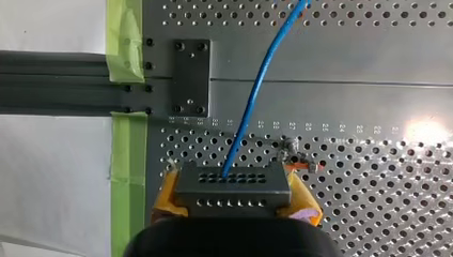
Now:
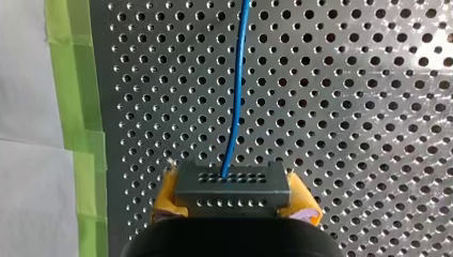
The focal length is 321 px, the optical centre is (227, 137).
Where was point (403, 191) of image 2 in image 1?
out of view
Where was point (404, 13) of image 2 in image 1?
[371, 183]
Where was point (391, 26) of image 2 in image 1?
[363, 190]
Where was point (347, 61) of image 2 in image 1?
[333, 211]
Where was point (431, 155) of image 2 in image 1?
out of view
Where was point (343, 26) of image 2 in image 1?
[329, 187]
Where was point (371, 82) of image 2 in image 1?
[351, 228]
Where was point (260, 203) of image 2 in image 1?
moved
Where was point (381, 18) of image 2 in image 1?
[356, 185]
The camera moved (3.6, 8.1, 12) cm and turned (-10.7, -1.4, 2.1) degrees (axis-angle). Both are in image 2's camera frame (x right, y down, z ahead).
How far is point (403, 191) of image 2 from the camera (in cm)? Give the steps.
Same point in image 1: out of view, so can't triangulate
Depth ≈ 31.7 cm
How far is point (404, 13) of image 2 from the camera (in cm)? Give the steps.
Same point in image 1: (371, 183)
Lens distortion: small
With the camera's turn undone = (371, 183) rotated by (10.7, 1.4, -2.1) degrees = (380, 117)
Shift in y = 117 - 13 = 104 px
Pixels from centre = 117 - 137 = -20 px
Depth = (focal length × move down - pixels from centre × move ahead) / shift = (321 × 8.1 - (-20) × 12) / 104 = (2600.1 - (-240)) / 104 = 2840.1 / 104 = 27.3 cm
